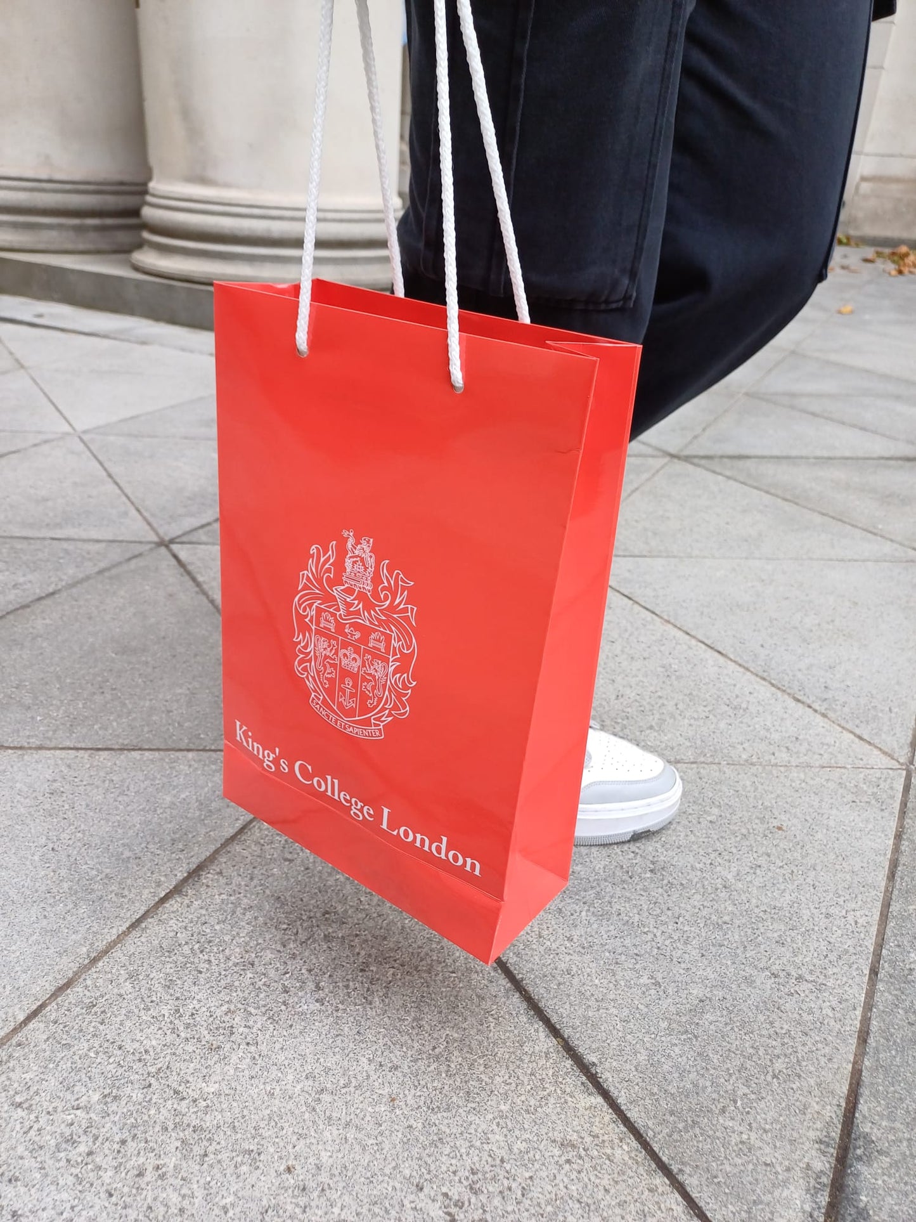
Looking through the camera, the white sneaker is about 1.031 meters away.
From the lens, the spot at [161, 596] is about 1.354 meters away.
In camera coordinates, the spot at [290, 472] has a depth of 0.820 meters.
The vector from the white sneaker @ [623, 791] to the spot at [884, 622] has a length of 0.497 meters.
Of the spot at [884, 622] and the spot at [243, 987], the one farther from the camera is the spot at [884, 622].
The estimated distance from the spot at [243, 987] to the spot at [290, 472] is 0.347 meters.
